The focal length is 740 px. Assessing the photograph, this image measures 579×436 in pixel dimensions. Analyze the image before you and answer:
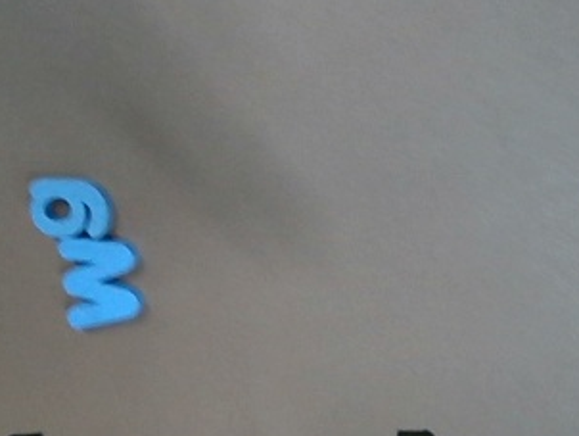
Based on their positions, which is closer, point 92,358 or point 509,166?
point 509,166

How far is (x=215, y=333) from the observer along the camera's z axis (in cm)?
31.1

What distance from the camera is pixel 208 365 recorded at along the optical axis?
1.030ft

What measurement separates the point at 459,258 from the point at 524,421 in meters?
0.073

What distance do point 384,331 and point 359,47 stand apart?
11.4 centimetres

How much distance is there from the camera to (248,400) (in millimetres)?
315

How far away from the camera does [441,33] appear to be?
0.279m

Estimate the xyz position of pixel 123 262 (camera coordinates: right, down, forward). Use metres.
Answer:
(-0.067, 0.018, 0.301)

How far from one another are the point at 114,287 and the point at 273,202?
2.92 inches

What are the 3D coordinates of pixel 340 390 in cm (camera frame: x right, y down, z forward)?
(2.1, 7.1, 31.0)

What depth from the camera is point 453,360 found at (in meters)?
0.303

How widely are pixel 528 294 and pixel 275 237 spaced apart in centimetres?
10.2

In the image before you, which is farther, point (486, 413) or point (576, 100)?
point (486, 413)

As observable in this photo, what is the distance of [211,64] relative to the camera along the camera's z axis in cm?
29.0

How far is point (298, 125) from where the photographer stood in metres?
0.291

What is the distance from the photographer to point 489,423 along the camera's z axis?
307 millimetres

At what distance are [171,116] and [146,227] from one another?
0.155 feet

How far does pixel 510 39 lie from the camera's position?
27.8cm

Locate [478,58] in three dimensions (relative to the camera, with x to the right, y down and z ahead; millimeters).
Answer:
(71, -60, 280)

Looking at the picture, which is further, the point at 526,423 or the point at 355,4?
the point at 526,423
